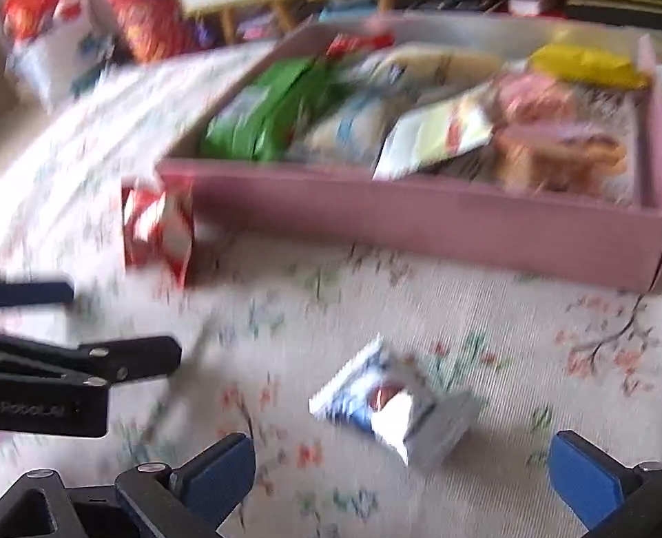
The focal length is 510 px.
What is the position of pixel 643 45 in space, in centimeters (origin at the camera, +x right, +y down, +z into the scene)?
(19.3, -15.0, 26.4)

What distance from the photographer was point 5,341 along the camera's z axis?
16.5 cm

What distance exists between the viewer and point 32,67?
1545 mm

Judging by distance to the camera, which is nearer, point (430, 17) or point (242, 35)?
point (430, 17)

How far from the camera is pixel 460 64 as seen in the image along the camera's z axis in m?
0.29

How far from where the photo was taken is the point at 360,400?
17.5 cm

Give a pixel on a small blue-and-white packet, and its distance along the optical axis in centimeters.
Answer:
(403, 412), 15.7 centimeters

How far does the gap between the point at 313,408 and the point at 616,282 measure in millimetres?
135

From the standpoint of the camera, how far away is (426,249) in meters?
0.23

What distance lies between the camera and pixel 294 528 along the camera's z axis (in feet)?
0.53

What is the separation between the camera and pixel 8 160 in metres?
1.55

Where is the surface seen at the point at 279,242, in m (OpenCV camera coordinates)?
(-0.027, -0.014, 0.263)

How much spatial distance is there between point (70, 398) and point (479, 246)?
0.548 feet

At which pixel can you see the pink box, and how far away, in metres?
(437, 219), 0.210 metres

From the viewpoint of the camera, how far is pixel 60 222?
0.35 metres

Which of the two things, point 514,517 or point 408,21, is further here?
point 408,21

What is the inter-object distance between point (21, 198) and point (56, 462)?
30.0 centimetres

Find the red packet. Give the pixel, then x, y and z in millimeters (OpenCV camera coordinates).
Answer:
(158, 226), at (-87, -22, 249)

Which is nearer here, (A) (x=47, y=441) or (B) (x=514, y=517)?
(B) (x=514, y=517)

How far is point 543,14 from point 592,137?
0.87 m
